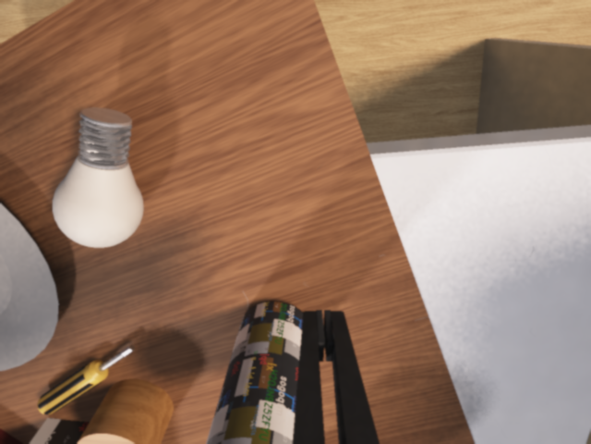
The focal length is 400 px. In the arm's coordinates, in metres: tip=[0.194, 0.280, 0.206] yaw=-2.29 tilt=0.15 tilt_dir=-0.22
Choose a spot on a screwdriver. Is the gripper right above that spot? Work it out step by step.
Screwdriver: pixel (78, 384)
Spot straight below the gripper: (324, 188)
Error right in the image ~ -0.190 m
Error up in the image ~ -0.165 m
Image right, in the arm's axes = (cos(yaw), sin(yaw)) = (cos(-2.29), sin(-2.29)) = (-0.659, -0.752)
Image up, in the arm's axes = (-sin(yaw), cos(yaw)) = (0.752, -0.659)
Move = error right * image right + error up * image up = -0.190 * (-0.659, -0.752) + (-0.165) * (0.752, -0.659) = (0.001, 0.252) m
New position = tip + move = (0.194, 0.280) + (0.001, 0.252) = (0.195, 0.532) m
Distance to move = sqrt(0.001**2 + 0.252**2) = 0.252 m
Lined up (within 0.02 m)? 0.252 >= 0.02, so no
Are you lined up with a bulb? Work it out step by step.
Bulb: pixel (100, 183)
Spot straight below the gripper: (324, 188)
Error right in the image ~ -0.120 m
Error up in the image ~ 0.014 m
Image right, in the arm's axes = (cos(yaw), sin(yaw)) = (cos(-2.29), sin(-2.29)) = (-0.659, -0.752)
Image up, in the arm's axes = (-sin(yaw), cos(yaw)) = (0.752, -0.659)
Move = error right * image right + error up * image up = -0.120 * (-0.659, -0.752) + 0.014 * (0.752, -0.659) = (0.090, 0.081) m
New position = tip + move = (0.194, 0.280) + (0.090, 0.081) = (0.284, 0.361) m
Distance to move = sqrt(0.090**2 + 0.081**2) = 0.121 m
Lined up (within 0.02 m)? 0.121 >= 0.02, so no
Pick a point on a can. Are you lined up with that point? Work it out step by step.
Can: pixel (260, 378)
Spot straight below the gripper: (324, 188)
Error right in the image ~ -0.032 m
Error up in the image ~ -0.085 m
Image right, in the arm's axes = (cos(yaw), sin(yaw)) = (cos(-2.29), sin(-2.29)) = (-0.659, -0.752)
Image up, in the arm's axes = (-sin(yaw), cos(yaw)) = (0.752, -0.659)
Move = error right * image right + error up * image up = -0.032 * (-0.659, -0.752) + (-0.085) * (0.752, -0.659) = (-0.043, 0.080) m
New position = tip + move = (0.194, 0.280) + (-0.043, 0.080) = (0.151, 0.360) m
Distance to move = sqrt((-0.043)**2 + 0.080**2) = 0.091 m
Lined up (within 0.02 m)? 0.091 >= 0.02, so no
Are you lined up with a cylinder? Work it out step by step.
Cylinder: pixel (130, 414)
Spot straight below the gripper: (324, 188)
Error right in the image ~ -0.143 m
Error up in the image ~ -0.177 m
Image right, in the arm's axes = (cos(yaw), sin(yaw)) = (cos(-2.29), sin(-2.29)) = (-0.659, -0.752)
Image up, in the arm's axes = (-sin(yaw), cos(yaw)) = (0.752, -0.659)
Move = error right * image right + error up * image up = -0.143 * (-0.659, -0.752) + (-0.177) * (0.752, -0.659) = (-0.039, 0.224) m
New position = tip + move = (0.194, 0.280) + (-0.039, 0.224) = (0.155, 0.504) m
Distance to move = sqrt((-0.039)**2 + 0.224**2) = 0.227 m
Lined up (within 0.02 m)? 0.227 >= 0.02, so no
